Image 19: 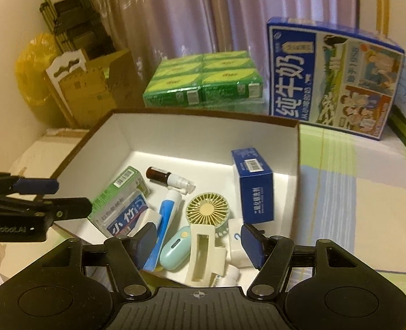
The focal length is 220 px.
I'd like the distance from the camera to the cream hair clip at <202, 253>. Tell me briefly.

It's roughly 10.1 inches from the lens.

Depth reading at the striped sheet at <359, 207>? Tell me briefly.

11.6 inches or so.

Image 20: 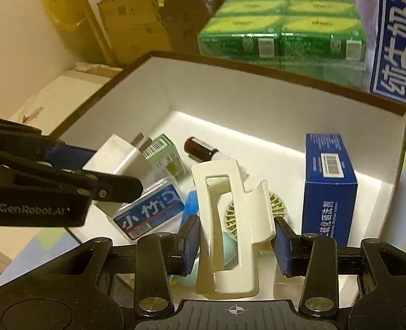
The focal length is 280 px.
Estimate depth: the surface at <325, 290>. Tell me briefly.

2.4 inches or so.

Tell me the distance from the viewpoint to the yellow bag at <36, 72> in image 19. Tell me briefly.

I'd estimate 38.0 inches.

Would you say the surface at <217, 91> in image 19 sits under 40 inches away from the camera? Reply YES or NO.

YES

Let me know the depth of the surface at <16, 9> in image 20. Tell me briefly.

About 42.1 inches from the camera.

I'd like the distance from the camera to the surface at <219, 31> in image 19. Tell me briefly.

Somewhere near 46.7 inches.

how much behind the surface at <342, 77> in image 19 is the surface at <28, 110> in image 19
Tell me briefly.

Close to 32.1 inches.

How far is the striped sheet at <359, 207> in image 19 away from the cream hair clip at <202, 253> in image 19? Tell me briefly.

It comes to 10.7 inches.

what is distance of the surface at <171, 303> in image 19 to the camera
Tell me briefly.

That's 2.0 inches.

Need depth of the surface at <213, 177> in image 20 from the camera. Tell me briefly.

Somewhere near 6.4 inches.

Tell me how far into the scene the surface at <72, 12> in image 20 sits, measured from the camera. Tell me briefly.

About 46.2 inches from the camera.

